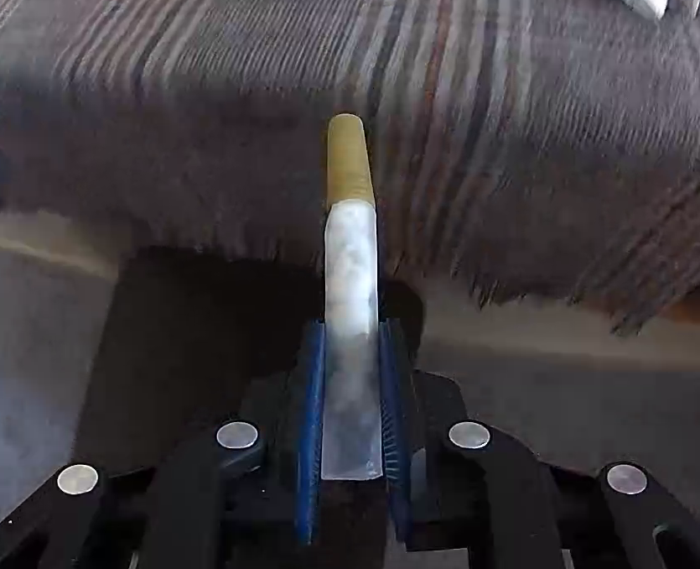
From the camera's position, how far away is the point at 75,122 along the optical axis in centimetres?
19.5

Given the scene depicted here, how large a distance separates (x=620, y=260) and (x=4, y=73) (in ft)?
0.946

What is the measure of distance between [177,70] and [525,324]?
0.397 meters

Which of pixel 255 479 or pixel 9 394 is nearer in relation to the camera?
pixel 255 479

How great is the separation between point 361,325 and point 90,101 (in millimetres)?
144

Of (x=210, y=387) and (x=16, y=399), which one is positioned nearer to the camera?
(x=210, y=387)

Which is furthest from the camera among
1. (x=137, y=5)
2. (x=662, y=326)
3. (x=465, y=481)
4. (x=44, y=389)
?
(x=44, y=389)

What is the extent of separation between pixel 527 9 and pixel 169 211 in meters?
0.201

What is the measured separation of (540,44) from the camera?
0.149m

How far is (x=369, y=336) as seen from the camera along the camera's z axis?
0.123m

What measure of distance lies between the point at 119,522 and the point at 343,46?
14.9 cm

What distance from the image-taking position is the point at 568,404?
46.5 centimetres

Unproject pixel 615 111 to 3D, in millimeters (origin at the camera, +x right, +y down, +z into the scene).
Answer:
(83, -51, 139)

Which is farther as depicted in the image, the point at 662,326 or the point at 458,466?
the point at 662,326

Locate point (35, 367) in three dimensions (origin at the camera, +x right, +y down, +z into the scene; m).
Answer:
(-0.373, 0.111, 0.535)

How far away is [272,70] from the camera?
15.7 centimetres

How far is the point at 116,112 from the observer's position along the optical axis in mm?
183

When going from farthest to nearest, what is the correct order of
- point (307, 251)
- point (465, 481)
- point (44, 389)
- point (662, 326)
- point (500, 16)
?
point (44, 389)
point (662, 326)
point (307, 251)
point (500, 16)
point (465, 481)

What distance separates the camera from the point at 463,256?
0.241 metres

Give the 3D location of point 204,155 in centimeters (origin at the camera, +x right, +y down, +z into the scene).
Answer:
(-6.0, -5.2, 20.3)

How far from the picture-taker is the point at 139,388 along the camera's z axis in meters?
0.284

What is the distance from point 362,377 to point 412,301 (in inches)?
6.95

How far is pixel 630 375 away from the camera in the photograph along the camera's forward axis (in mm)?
465
